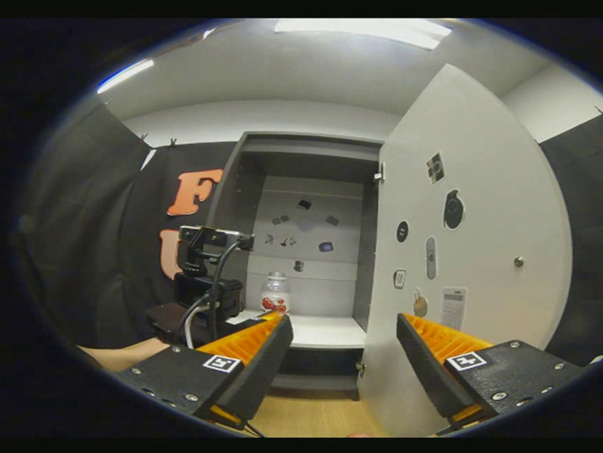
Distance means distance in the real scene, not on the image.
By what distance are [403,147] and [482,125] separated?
0.221 metres

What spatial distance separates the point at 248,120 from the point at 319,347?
2.123 m

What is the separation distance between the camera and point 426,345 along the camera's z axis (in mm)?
82

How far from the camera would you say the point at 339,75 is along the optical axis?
150.4 centimetres

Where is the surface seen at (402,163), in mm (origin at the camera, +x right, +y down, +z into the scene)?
(178, -133, 352)

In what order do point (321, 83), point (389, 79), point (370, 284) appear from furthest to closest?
point (321, 83), point (389, 79), point (370, 284)

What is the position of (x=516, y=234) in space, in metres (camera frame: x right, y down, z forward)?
(0.148, 0.004, 0.097)

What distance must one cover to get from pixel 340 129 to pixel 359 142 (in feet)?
4.891

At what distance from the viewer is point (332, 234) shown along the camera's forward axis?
0.781 metres

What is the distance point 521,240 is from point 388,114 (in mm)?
2374

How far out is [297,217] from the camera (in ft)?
2.616

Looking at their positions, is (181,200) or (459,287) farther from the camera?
(181,200)

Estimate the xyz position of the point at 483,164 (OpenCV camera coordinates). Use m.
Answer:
(0.158, -0.066, 0.137)

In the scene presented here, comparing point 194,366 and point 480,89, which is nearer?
point 194,366

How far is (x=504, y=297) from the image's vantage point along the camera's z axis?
0.321ft

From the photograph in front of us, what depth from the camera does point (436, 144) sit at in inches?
8.96

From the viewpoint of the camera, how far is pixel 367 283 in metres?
0.561

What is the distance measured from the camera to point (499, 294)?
103mm

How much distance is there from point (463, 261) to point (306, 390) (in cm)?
60.6

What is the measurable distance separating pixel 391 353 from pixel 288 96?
2.401 m

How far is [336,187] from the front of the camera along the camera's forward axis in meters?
0.815

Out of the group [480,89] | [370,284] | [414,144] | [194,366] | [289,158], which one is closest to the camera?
[194,366]

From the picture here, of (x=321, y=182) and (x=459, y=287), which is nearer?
(x=459, y=287)
